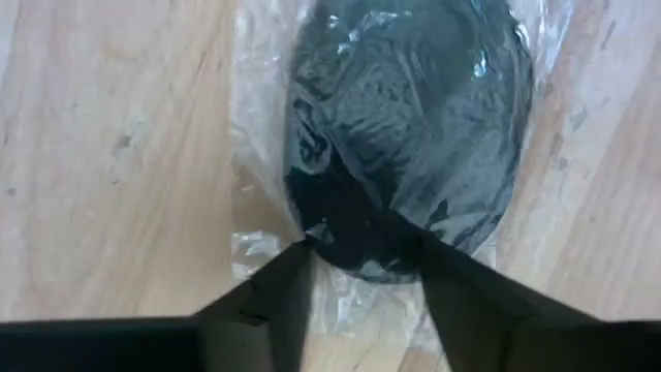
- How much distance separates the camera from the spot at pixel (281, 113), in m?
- roughly 0.091 metres
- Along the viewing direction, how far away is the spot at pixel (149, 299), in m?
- roughly 0.099 metres
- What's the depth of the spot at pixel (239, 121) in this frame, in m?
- roughly 0.089 metres
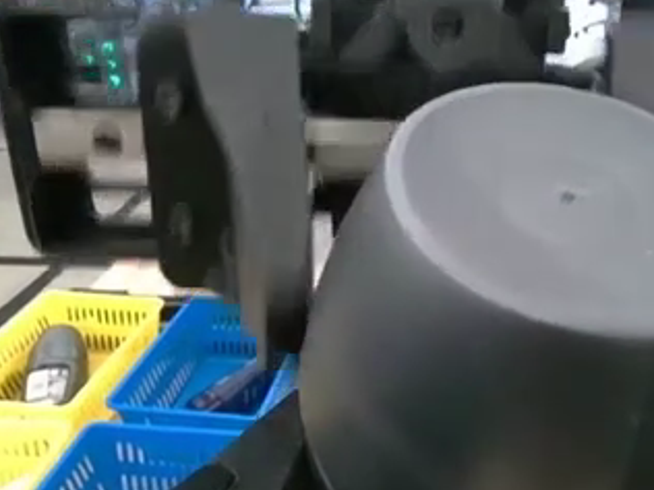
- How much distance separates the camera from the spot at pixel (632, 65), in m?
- roughly 0.119 metres
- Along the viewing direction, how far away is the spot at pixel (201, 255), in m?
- roughly 0.143 metres
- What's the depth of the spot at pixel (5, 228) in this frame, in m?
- roughly 3.017 metres
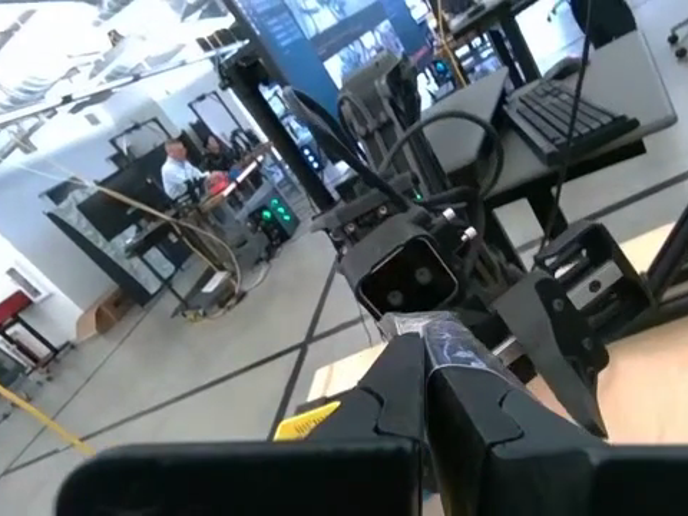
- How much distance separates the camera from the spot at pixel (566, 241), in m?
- roughly 0.220 metres
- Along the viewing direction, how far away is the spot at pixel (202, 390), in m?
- roughly 3.194 metres
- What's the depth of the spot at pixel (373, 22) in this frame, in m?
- roughly 1.109 metres
